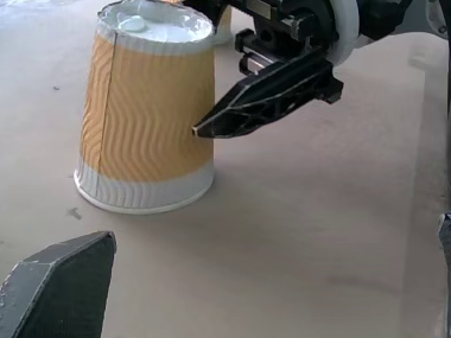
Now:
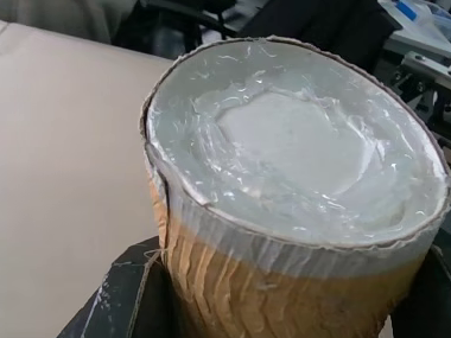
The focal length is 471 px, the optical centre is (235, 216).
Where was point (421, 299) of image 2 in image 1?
on the gripper
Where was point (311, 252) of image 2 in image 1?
moved
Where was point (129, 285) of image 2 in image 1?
on the gripper
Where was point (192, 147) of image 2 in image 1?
moved
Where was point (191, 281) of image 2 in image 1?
moved
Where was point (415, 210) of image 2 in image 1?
moved
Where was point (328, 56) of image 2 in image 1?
moved
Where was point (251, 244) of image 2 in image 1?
moved
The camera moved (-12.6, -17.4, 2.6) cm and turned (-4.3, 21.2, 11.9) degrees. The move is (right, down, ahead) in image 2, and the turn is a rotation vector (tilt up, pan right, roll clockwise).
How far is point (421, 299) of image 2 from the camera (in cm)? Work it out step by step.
Same point in image 1: it moves with the camera, so can't triangulate
Depth by eye ≈ 7.8 cm
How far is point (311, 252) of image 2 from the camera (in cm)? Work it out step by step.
Same point in image 1: it moved, so can't triangulate
Depth by eye ≈ 6.1 cm
